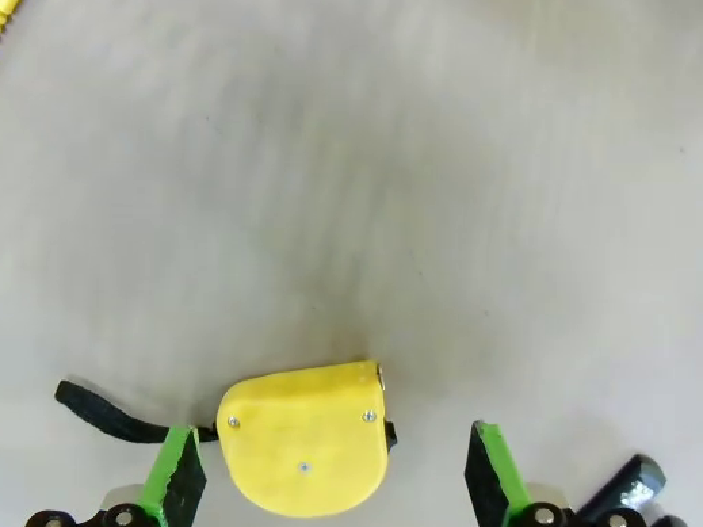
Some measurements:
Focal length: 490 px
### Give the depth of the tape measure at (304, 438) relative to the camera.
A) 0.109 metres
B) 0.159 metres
B)

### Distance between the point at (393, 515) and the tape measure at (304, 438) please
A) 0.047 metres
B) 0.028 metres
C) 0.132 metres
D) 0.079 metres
D)

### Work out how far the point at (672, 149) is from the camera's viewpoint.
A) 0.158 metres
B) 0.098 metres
A)

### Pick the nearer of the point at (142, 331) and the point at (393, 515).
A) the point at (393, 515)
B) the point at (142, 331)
B)

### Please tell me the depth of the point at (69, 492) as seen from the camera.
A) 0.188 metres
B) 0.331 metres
A)

